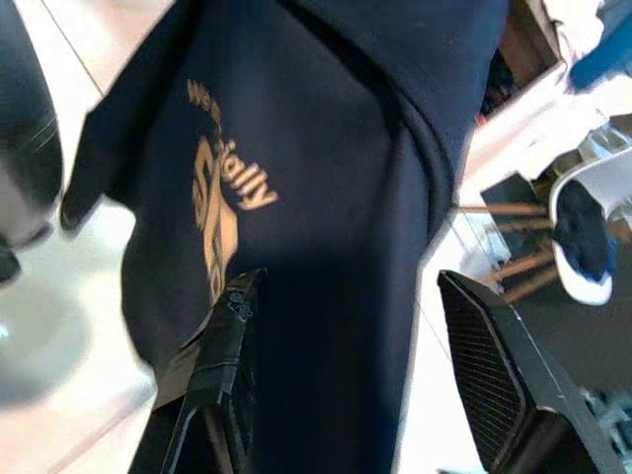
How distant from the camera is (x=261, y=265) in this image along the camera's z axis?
0.377 ft

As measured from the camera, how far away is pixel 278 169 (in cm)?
13.4

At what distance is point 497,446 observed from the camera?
0.242 ft

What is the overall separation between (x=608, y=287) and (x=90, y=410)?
1.369 meters

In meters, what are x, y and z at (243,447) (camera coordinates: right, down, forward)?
(-0.013, 0.038, 0.070)

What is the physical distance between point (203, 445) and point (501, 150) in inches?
31.54

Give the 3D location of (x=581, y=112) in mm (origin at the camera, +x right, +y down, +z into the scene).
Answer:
(463, -210, 687)

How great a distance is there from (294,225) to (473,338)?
2.27 inches

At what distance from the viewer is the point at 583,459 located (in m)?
0.062

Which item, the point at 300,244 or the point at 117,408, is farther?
the point at 117,408

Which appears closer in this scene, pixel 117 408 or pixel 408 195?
pixel 408 195

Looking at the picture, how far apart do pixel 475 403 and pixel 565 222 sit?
121.7 cm

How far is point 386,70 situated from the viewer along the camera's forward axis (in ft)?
0.345

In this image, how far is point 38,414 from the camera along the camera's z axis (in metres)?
0.641

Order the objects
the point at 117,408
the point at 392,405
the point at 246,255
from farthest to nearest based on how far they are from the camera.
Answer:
the point at 117,408
the point at 246,255
the point at 392,405

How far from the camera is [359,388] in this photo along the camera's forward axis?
87mm

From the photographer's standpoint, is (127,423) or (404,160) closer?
(404,160)

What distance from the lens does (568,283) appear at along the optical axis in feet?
3.550

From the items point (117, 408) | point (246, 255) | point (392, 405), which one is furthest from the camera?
point (117, 408)

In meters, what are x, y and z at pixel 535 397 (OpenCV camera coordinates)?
(0.037, 0.028, 0.066)

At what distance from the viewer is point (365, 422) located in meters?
0.085

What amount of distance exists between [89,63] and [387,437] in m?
1.013

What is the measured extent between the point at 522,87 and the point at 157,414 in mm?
829
